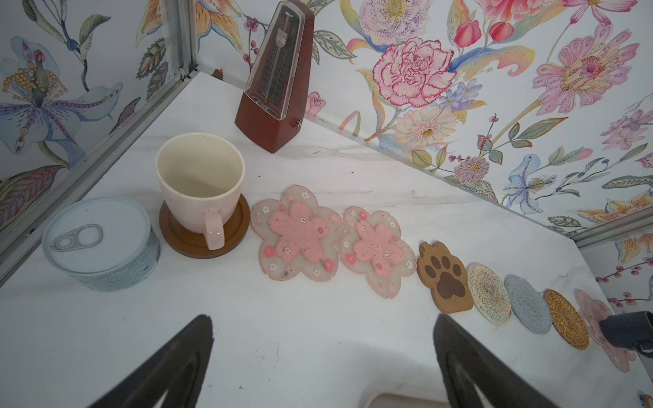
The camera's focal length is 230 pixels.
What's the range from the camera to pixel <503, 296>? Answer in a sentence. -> That's 17.7 inches.
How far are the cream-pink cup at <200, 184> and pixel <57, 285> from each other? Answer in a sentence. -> My estimate is 6.3 inches.
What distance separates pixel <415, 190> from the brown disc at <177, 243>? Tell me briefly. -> Close to 18.4 inches.
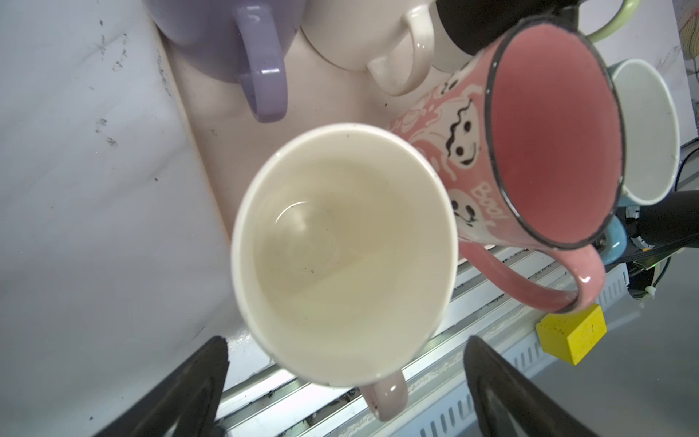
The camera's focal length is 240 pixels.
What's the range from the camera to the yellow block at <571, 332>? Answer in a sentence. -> That's 9.3 inches.
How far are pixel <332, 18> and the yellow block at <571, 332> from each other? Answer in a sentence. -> My estimate is 12.8 inches.
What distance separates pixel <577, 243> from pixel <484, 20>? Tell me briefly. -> Close to 5.9 inches.
